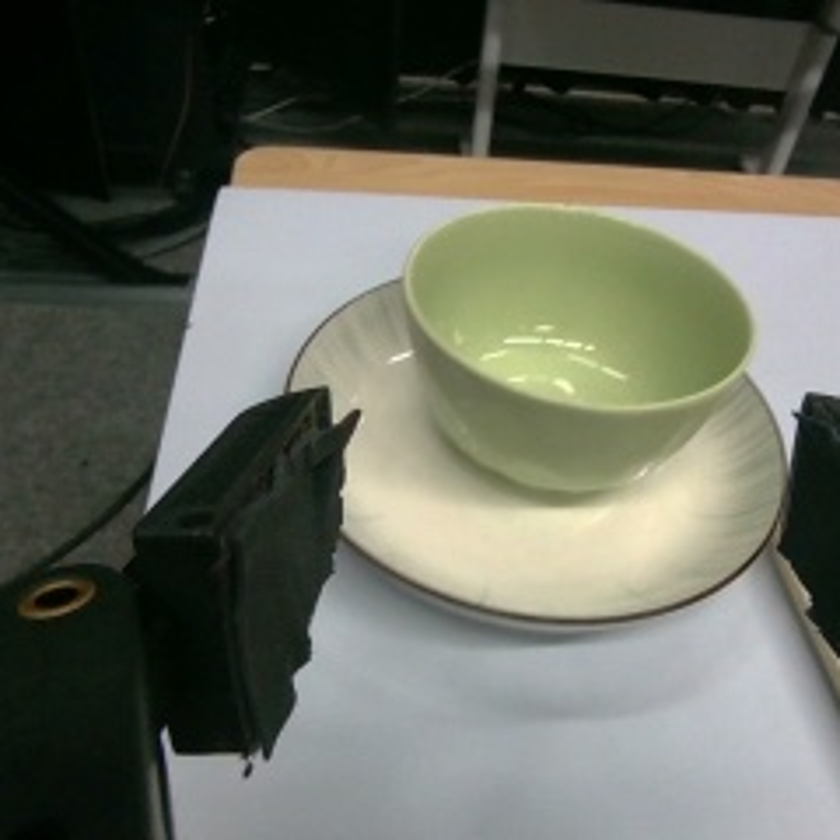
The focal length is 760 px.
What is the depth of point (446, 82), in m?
1.97
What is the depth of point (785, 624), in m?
0.26
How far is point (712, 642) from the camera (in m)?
0.25
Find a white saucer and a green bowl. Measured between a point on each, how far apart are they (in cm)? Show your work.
White saucer: at (540, 526), depth ≈ 26.8 cm
Green bowl: at (579, 337), depth ≈ 32.0 cm
Difference in the image plane ≈ 7.5 cm
Depth difference = 32.0 - 26.8 = 5.2 cm
Distance = √(difference in the image plane² + depth difference²) = √(7.5² + 5.2²) = 9.1 cm
